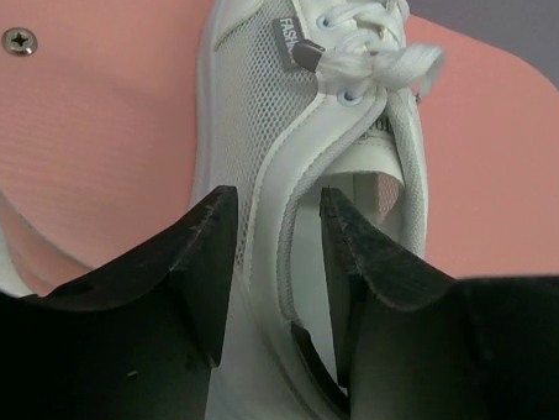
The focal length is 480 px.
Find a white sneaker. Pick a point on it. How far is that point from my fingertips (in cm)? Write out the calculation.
Where the fingertips would meet: pixel (278, 195), depth: about 14.9 cm
White sneaker: pixel (309, 71), depth: about 17.0 cm
Ahead = object depth - fingertip depth = 17.0 - 14.9 = 2.1 cm
Right of the fingertips: about 1.0 cm
Down from the fingertips: about -4.1 cm
Total distance = sqrt(ahead^2 + right^2 + down^2) = sqrt(2.1^2 + 1.0^2 + (-4.1)^2) = 4.7 cm
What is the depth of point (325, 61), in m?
0.160
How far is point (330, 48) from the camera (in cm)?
17.3
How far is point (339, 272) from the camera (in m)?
0.081
